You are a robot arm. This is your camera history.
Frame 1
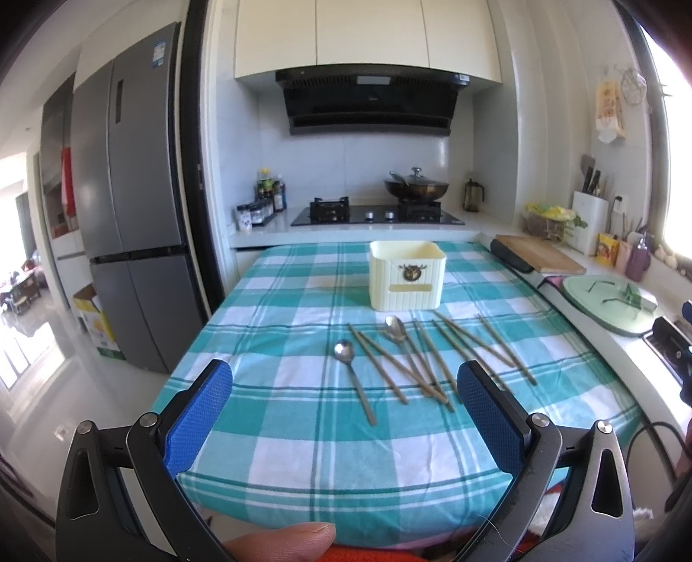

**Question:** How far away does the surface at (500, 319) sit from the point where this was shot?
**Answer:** Approximately 21.0 inches.

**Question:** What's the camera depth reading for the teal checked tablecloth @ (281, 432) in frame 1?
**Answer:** Approximately 12.5 inches.

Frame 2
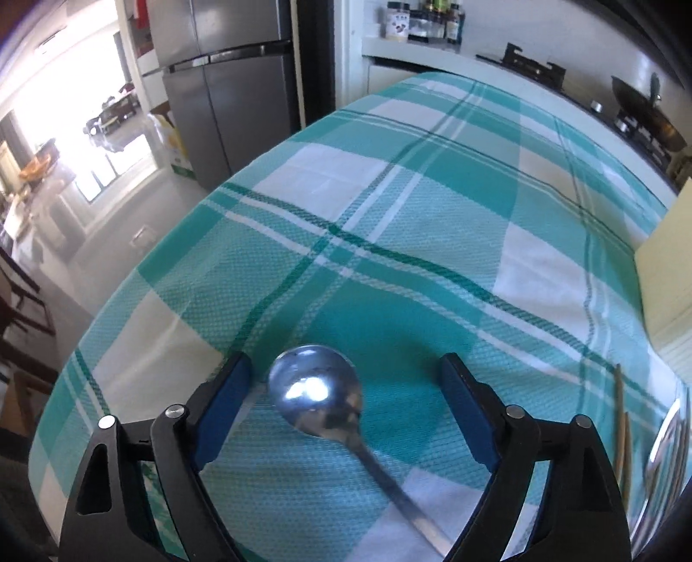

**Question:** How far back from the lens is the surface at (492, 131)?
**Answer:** Approximately 9.8 inches.

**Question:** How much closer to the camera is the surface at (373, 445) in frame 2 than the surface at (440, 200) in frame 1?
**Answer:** 54.5 inches.

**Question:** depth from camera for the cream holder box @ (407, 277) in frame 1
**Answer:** Approximately 21.7 inches.

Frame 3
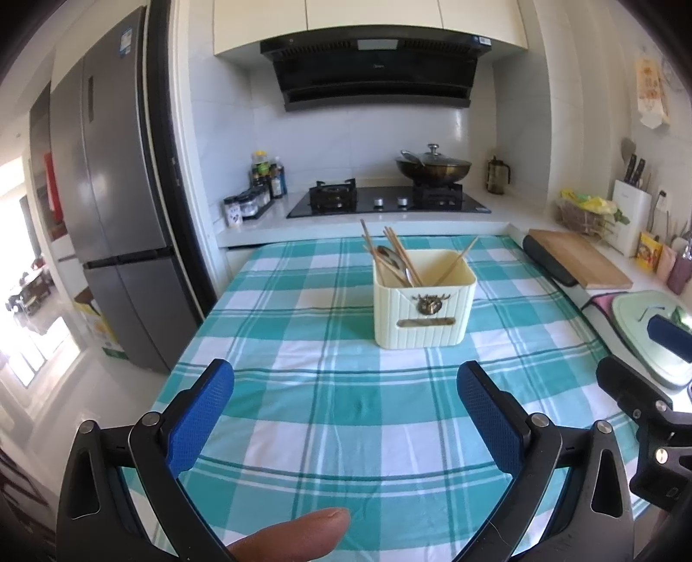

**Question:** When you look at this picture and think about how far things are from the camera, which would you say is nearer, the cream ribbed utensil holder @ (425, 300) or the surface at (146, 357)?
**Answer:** The cream ribbed utensil holder @ (425, 300).

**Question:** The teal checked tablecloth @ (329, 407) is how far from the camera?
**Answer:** Approximately 14.0 inches.

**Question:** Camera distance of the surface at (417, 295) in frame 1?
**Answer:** Approximately 22.4 inches.

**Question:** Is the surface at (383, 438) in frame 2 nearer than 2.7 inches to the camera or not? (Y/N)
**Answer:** N.

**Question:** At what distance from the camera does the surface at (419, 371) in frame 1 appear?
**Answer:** Approximately 16.4 inches.

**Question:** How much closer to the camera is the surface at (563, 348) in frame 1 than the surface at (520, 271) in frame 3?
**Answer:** 7.9 inches.

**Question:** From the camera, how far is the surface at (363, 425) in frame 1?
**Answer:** Approximately 13.0 inches.

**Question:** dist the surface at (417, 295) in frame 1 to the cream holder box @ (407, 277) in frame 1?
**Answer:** Approximately 2.0 inches.

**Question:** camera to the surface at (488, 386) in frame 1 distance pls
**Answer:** Approximately 3.3 inches.

